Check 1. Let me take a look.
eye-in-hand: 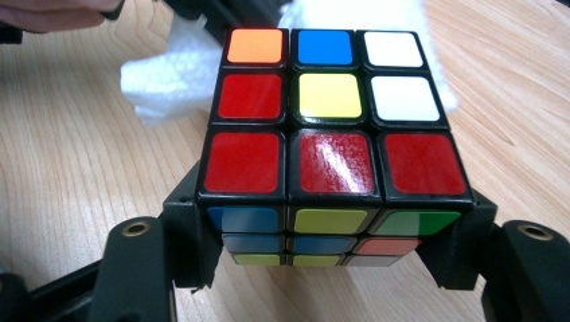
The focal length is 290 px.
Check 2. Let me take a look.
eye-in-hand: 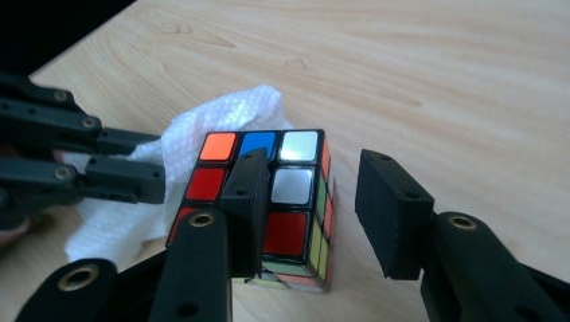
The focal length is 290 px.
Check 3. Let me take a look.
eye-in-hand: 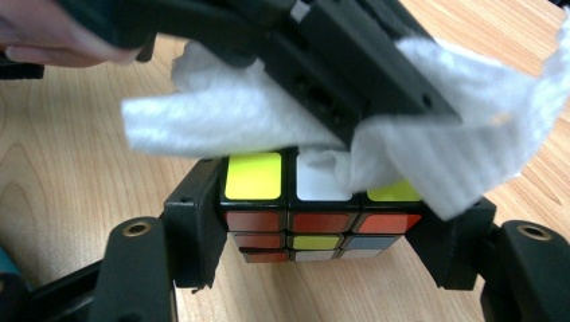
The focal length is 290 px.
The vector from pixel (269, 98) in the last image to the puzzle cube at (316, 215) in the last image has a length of 3.0 centimeters.
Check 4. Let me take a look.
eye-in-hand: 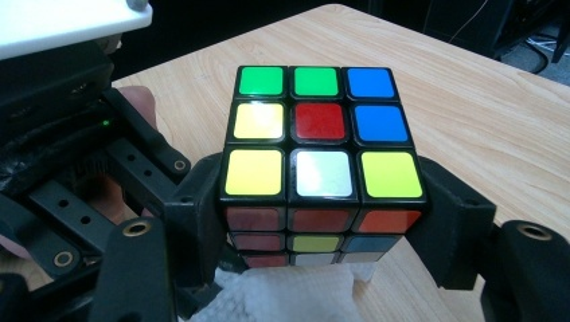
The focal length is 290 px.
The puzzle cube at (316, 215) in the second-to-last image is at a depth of 6.8 centimeters.
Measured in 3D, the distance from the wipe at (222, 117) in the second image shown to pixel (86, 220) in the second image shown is 8.9 centimeters.
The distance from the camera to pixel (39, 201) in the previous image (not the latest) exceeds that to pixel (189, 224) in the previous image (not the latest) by 9.4 centimeters.
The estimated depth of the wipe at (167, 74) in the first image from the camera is 10.6 centimeters.
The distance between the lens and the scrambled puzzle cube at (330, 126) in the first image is 6.0 centimeters.
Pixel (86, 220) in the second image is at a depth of 14.7 centimeters.
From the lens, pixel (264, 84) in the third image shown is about 6.9 centimeters away.
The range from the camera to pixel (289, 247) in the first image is 7.5 centimeters.
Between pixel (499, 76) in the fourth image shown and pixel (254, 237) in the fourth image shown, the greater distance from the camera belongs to pixel (499, 76) in the fourth image shown.
